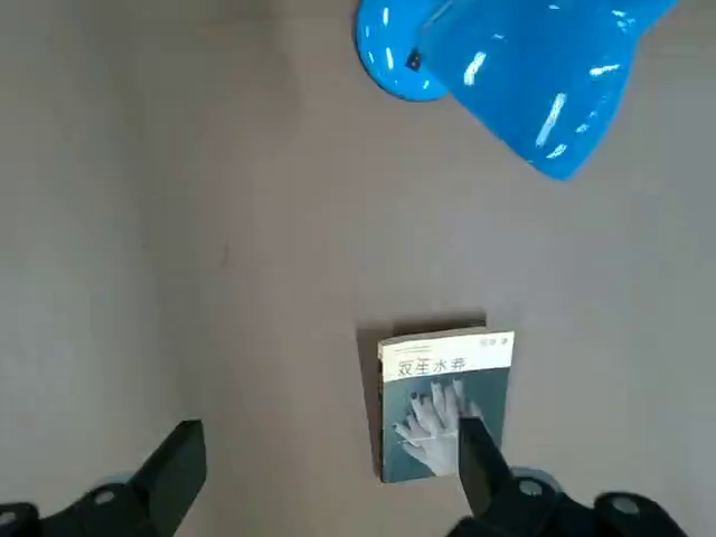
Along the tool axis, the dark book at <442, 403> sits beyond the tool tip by 372 millimeters.
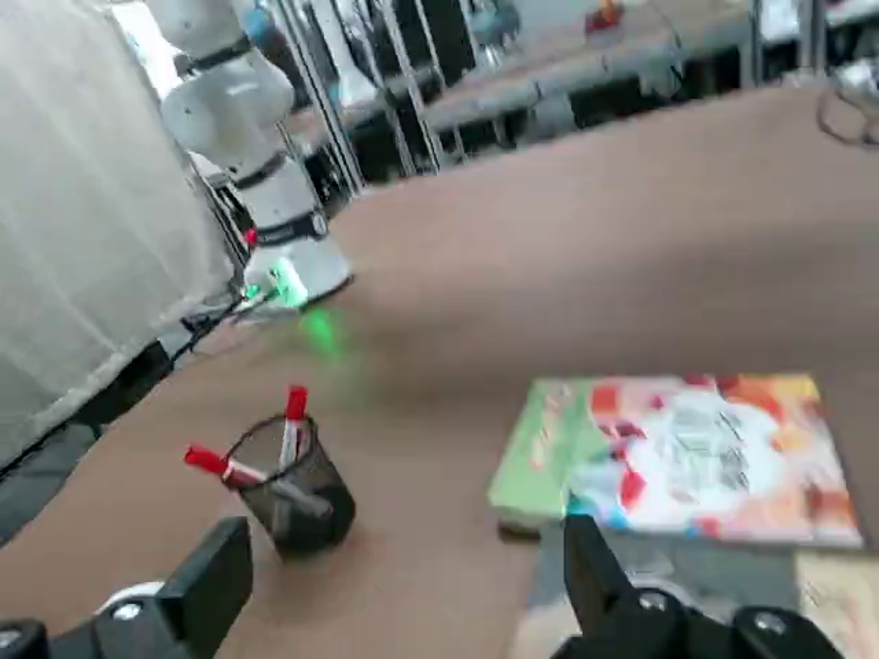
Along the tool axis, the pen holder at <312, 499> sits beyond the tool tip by 285 millimeters.
